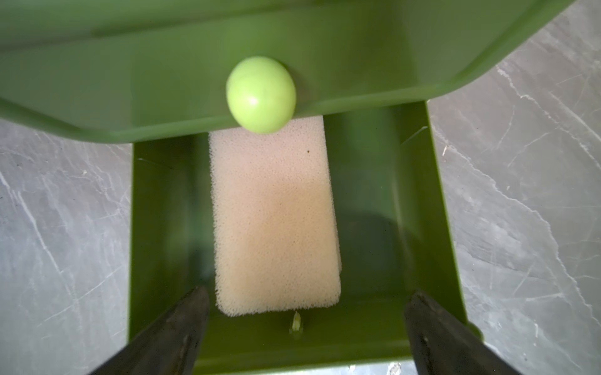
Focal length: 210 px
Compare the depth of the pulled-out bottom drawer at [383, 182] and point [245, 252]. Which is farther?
The pulled-out bottom drawer at [383, 182]
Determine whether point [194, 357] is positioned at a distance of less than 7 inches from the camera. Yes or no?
Yes
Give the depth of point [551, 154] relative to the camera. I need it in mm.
183 millimetres
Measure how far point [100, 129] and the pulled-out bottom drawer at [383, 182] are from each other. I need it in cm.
19 centimetres
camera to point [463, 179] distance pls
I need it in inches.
7 inches
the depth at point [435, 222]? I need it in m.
0.14 metres
